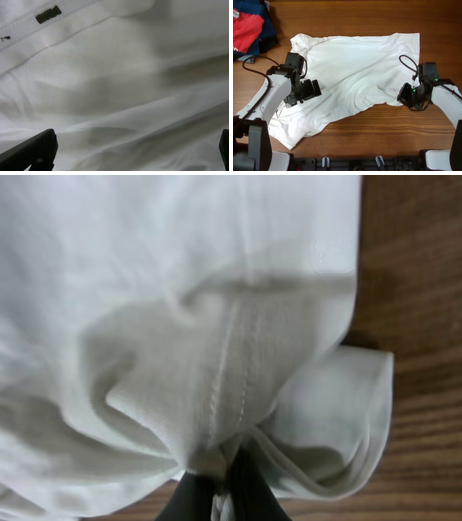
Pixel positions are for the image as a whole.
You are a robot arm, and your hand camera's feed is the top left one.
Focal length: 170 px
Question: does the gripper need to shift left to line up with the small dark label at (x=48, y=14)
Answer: Yes

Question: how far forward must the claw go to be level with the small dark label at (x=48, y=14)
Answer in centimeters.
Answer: 3 centimeters

